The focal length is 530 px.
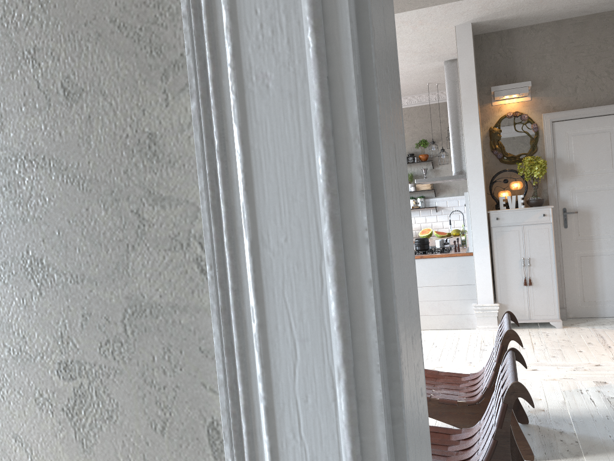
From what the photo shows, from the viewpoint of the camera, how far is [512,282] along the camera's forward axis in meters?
5.72

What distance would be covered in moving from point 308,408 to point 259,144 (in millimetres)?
297

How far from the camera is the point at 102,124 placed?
676mm

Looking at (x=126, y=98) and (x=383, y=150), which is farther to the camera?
(x=126, y=98)

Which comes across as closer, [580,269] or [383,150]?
[383,150]

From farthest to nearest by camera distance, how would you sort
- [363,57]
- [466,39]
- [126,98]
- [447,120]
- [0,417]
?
[447,120]
[466,39]
[0,417]
[126,98]
[363,57]

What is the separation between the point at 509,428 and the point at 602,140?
15.3 ft

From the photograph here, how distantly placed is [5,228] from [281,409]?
0.46 m

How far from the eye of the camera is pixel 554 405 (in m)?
3.57

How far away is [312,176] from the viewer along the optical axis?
0.57m

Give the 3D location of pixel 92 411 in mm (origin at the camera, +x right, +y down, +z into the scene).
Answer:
(-316, 241, 707)

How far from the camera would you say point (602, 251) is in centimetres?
580

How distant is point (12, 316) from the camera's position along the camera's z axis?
74 cm

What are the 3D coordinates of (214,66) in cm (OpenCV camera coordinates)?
(-13, -18, 60)

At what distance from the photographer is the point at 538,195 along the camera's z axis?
19.6 ft

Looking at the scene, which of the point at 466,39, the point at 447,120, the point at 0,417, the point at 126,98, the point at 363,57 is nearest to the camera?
the point at 363,57

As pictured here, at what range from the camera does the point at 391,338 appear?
1.91 ft

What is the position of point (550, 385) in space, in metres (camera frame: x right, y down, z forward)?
(1.65, 1.15, 3.96)

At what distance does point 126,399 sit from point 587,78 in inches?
245

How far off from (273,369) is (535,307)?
220 inches

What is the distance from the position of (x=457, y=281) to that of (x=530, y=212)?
1063 millimetres

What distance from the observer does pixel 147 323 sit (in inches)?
26.5

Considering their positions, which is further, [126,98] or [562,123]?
[562,123]
